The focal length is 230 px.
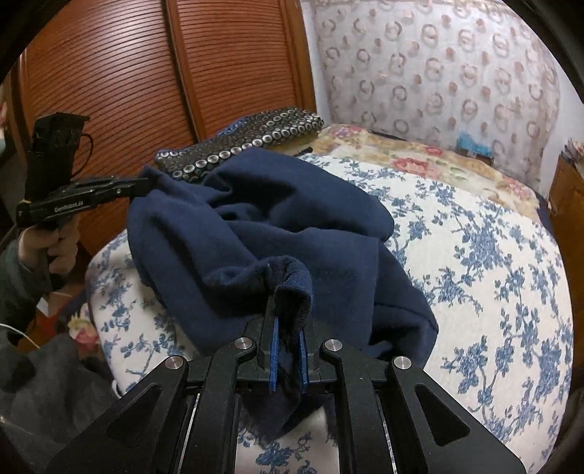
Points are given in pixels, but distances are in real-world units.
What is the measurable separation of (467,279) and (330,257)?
16.4 centimetres

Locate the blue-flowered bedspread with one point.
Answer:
(492, 262)

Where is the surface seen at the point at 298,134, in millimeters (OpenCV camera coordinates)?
(25, -203, 393)

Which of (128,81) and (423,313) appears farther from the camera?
(128,81)

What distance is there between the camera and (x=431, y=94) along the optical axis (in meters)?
1.251

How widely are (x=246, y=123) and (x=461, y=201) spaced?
17.89 inches

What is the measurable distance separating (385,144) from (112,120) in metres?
1.372

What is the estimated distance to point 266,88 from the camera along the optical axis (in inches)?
38.77

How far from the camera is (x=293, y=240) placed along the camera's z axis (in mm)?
138

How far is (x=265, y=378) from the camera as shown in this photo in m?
0.062

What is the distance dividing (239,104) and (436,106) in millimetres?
1582

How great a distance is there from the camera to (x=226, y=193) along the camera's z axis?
7.76 inches

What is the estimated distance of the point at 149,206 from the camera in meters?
0.170

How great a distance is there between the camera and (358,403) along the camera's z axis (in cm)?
4.8

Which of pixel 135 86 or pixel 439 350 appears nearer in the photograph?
pixel 439 350

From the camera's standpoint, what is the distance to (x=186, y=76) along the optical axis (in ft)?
2.175

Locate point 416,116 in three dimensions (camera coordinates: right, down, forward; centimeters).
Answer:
(112.9, -108.3, 147.0)

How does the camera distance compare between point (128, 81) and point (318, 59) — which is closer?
point (128, 81)
